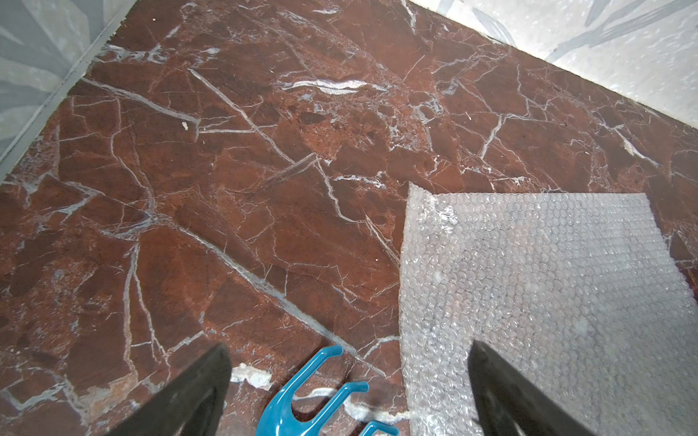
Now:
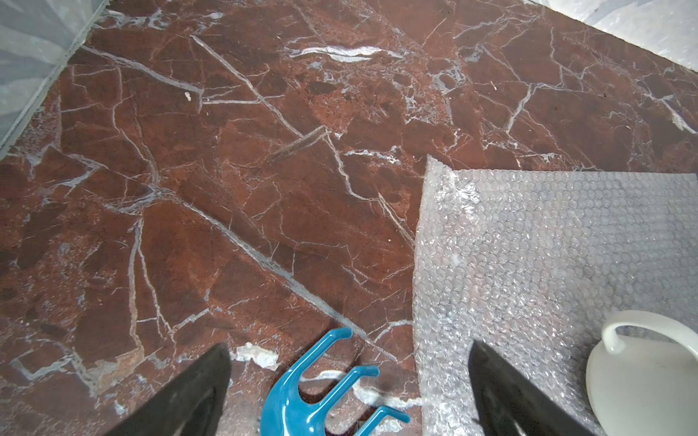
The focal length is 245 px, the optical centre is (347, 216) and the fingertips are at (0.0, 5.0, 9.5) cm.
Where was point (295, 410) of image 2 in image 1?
[288, 428]
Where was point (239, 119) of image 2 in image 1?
[234, 147]
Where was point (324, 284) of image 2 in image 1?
[316, 304]
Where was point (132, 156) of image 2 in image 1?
[130, 183]
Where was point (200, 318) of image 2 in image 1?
[194, 340]
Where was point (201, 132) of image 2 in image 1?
[197, 159]
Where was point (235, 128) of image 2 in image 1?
[230, 155]
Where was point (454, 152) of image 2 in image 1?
[434, 176]
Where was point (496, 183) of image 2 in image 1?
[471, 205]
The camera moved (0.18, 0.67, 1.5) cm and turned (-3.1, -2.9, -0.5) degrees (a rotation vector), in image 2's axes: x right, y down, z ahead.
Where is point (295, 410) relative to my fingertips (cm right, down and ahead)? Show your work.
In image 1: (288, 428)
Lens distortion: small
Without the rotation = (288, 428) rotated by (3.1, 2.9, 0.5) degrees = (302, 403)
Shift in x = 302 - 295 = 7 px, too small to triangulate
Depth by eye ~ 17.1 cm
Right of the camera ~ -3.7 cm
Down from the camera ~ 12.7 cm
From the fingertips = (right, down, depth) - fingertips = (-3.7, 12.7, 17.1) - (0.0, 5.0, 9.5) = (-3.7, 7.7, 7.6) cm
Would the fingertips close on that exact spot? no
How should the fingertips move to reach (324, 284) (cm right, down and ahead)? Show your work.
In image 1: (316, 304)
Lens distortion: small
Without the rotation = (316, 304) rotated by (3.1, 2.9, 0.5) degrees = (328, 289)
Shift in y = 289 - 284 = 5 px, too small to triangulate
Depth by eye ~ 20.2 cm
Right of the camera ~ -1.9 cm
Down from the camera ~ 5.2 cm
From the fingertips = (right, down, depth) - fingertips = (-1.9, 5.2, 20.2) - (0.0, 5.0, 9.5) = (-1.9, 0.2, 10.7) cm
Would the fingertips close on that exact spot? no
